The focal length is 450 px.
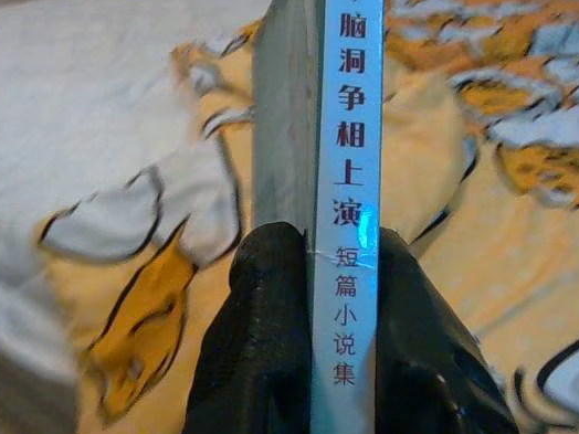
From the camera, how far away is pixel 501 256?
0.36 m

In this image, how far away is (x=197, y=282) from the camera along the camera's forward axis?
0.31 m

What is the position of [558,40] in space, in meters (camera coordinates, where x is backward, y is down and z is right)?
(-0.785, -0.312, 0.475)

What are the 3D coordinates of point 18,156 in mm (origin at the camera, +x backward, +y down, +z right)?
(-555, -75, -337)

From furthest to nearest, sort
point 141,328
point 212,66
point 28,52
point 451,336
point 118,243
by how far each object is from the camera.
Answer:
point 28,52, point 212,66, point 118,243, point 141,328, point 451,336

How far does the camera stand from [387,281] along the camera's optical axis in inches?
2.98

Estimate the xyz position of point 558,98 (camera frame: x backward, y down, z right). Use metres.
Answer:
(-0.600, -0.159, 0.362)

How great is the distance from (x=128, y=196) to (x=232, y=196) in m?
0.11

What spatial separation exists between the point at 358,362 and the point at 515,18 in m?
1.11

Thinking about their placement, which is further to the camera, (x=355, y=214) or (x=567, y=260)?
(x=567, y=260)

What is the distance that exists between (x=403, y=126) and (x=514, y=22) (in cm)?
67.2

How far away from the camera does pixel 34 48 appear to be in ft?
2.85

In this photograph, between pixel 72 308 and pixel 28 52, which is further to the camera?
pixel 28 52

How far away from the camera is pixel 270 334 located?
6.4cm

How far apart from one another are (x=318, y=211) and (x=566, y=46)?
2.980 feet

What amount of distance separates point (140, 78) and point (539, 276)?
636mm

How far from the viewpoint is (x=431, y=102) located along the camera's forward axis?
469 mm

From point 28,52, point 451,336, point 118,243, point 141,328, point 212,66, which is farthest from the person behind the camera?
point 28,52

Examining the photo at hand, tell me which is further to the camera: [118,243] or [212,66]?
[212,66]

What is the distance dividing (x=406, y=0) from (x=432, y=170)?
0.84 m

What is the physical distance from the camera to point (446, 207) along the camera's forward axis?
41.1 centimetres

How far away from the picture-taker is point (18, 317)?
444 mm

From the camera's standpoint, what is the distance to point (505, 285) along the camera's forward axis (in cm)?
33.7
